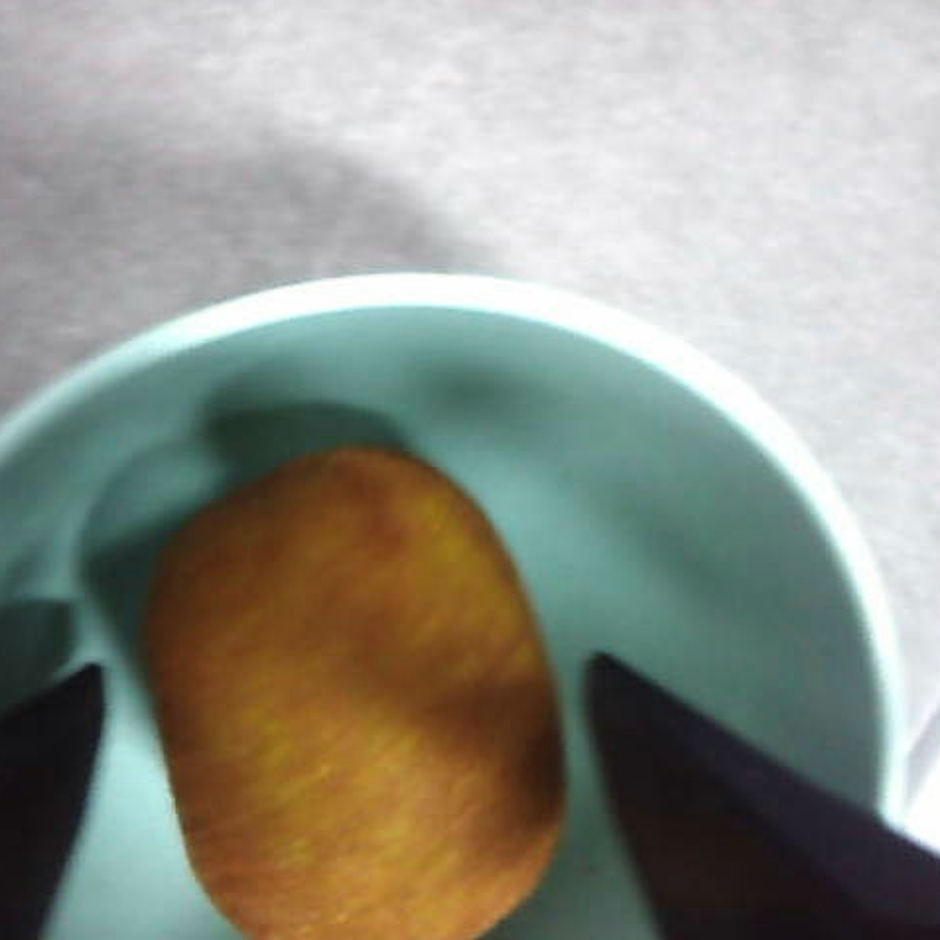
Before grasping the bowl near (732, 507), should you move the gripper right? Yes
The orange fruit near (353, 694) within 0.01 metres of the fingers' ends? No
